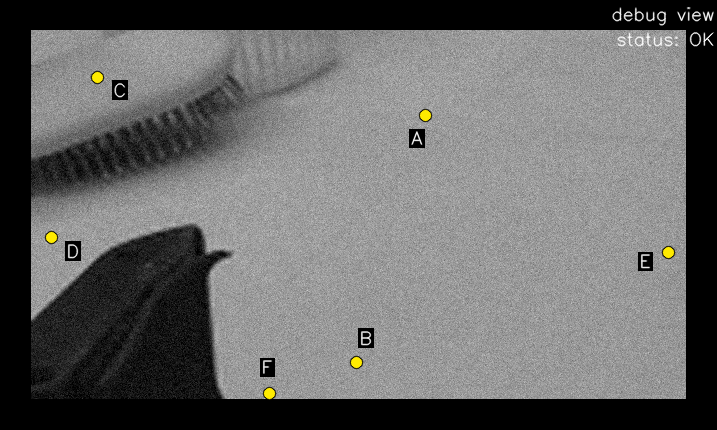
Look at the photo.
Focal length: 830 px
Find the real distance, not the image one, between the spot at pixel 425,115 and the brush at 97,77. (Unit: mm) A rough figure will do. 139 millimetres
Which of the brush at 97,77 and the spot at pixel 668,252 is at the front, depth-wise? The spot at pixel 668,252
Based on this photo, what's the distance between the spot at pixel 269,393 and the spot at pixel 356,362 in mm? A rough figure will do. 25 millimetres
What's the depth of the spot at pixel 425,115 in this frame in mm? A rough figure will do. 374 millimetres
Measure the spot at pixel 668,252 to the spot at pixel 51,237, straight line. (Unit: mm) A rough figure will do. 223 millimetres
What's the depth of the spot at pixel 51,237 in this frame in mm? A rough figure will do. 322 millimetres
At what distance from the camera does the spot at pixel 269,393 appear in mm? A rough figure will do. 224 millimetres
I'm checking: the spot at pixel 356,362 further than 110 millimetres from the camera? Yep
